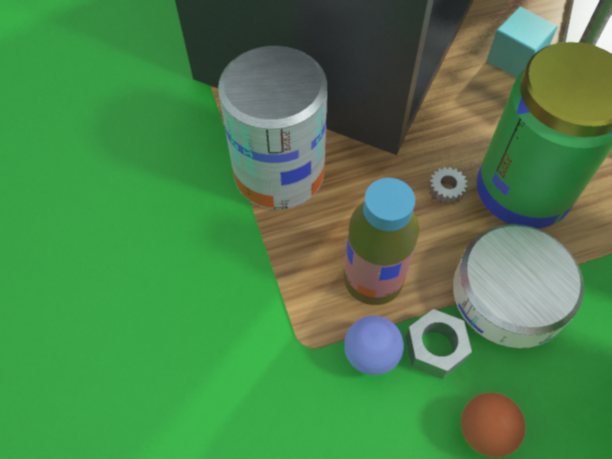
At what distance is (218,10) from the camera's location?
0.484 metres

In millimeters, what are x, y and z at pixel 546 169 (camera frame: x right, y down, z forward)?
(161, -40, 425)

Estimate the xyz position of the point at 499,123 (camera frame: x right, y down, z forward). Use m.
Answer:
(0.137, -0.075, 0.450)

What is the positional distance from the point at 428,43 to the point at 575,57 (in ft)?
0.602

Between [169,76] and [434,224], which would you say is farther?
[169,76]

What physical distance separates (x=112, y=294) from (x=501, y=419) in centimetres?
28.6

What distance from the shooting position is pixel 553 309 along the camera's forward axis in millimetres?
426

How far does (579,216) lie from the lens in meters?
0.502

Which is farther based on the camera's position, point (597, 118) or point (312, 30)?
point (312, 30)

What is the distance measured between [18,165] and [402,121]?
319 mm

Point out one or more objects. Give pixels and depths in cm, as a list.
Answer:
- jar (549, 136): 40.2 cm
- ball (374, 345): 41.1 cm

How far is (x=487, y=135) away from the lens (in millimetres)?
542

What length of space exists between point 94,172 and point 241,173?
0.449ft

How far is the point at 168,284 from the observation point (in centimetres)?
47.7

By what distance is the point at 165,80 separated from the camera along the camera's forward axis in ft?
1.891

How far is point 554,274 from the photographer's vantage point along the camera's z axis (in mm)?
439

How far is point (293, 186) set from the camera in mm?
478

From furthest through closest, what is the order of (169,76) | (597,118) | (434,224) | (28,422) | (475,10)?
1. (475,10)
2. (169,76)
3. (434,224)
4. (28,422)
5. (597,118)
